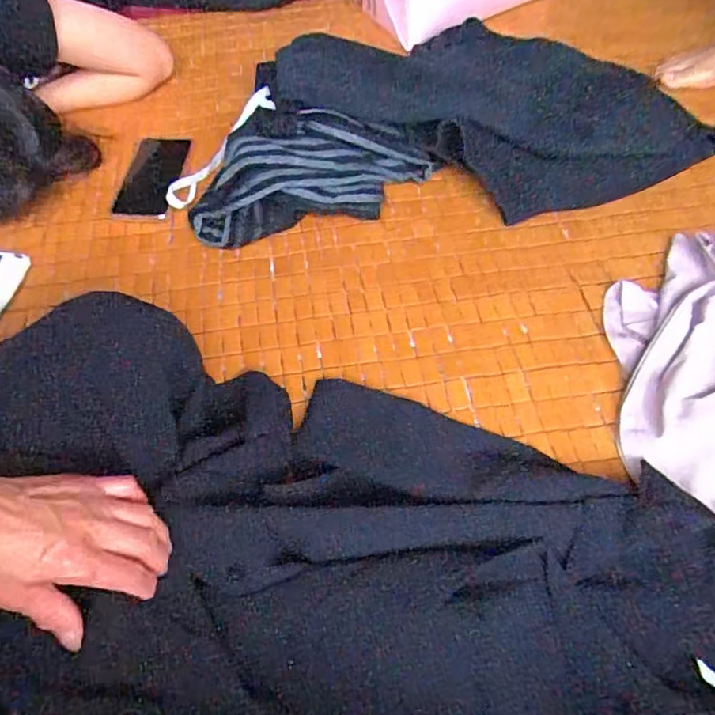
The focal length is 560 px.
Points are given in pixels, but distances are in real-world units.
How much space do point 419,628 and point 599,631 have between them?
132 millimetres

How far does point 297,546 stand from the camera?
42.4cm

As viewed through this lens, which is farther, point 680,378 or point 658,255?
point 658,255

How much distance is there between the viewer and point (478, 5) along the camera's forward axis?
36.84 inches

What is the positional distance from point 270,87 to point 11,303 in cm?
44.8

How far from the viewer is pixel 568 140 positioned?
2.467 feet

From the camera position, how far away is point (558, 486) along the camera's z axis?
470mm

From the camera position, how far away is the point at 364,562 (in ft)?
1.41

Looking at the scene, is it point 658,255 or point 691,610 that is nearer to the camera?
point 691,610

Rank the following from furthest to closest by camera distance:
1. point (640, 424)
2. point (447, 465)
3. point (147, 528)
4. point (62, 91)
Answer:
point (62, 91) → point (640, 424) → point (447, 465) → point (147, 528)

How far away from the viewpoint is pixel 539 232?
2.321ft

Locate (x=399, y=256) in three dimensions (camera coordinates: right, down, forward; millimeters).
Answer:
(50, -123, 690)

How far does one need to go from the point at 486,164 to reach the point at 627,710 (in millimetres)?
601

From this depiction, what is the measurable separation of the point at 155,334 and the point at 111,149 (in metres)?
0.45

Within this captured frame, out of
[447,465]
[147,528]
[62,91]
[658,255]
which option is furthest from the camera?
[62,91]

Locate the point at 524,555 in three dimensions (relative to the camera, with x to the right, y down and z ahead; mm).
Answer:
(128, 152, 438)

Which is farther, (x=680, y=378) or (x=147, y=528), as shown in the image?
(x=680, y=378)

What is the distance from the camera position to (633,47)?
97.5 cm

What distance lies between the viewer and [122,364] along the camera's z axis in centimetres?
48.3

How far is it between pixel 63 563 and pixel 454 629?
275 millimetres

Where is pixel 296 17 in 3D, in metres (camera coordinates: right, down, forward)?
(-0.107, -0.601, 0.993)

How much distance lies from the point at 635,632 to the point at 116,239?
0.69 meters

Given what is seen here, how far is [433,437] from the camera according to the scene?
0.51 meters
